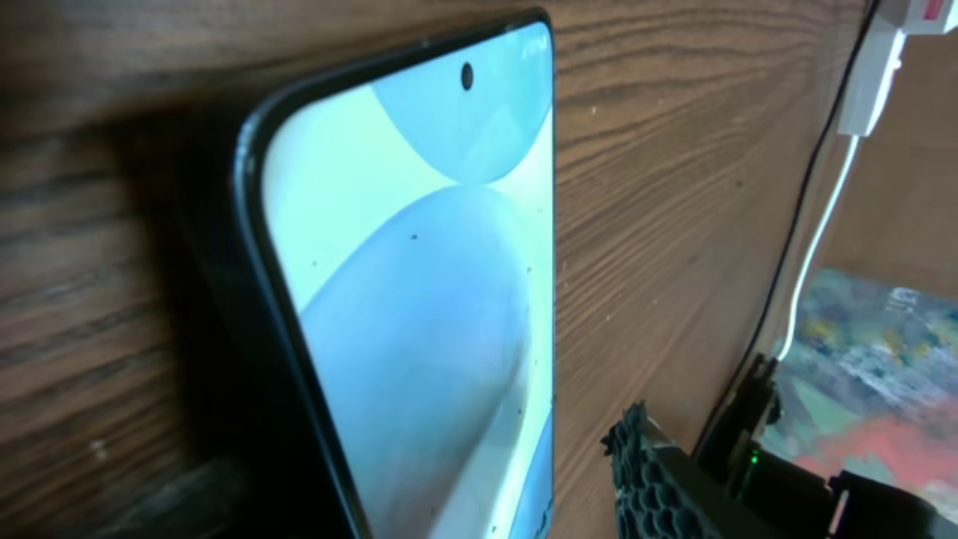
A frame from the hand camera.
The TCP must translate sideways to align with the phone at (383, 279), by 1.2 cm to the left.
Pointing the TCP at the phone at (383, 279) means moving it in the image up.
